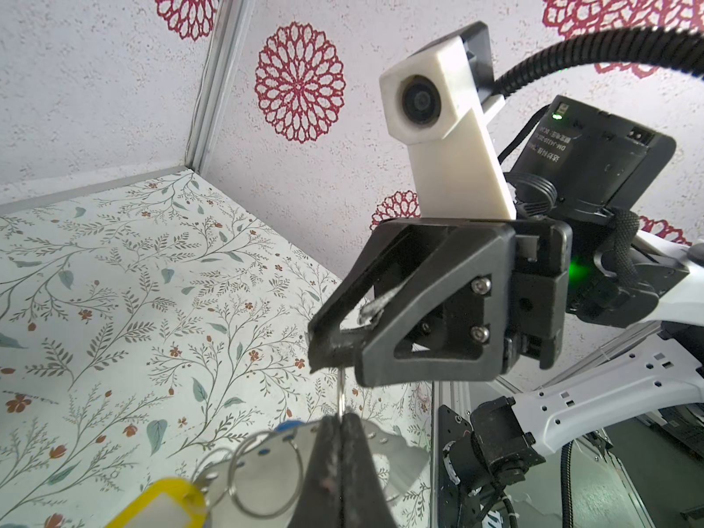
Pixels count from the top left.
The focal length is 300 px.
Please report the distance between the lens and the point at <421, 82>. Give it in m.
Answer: 0.126 m
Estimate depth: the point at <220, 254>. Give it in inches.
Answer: 21.5 in
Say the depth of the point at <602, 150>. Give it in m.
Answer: 0.164 m
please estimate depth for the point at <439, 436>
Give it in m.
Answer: 0.518 m
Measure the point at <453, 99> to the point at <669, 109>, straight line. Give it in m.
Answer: 0.632 m
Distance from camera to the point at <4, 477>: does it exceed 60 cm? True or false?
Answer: false
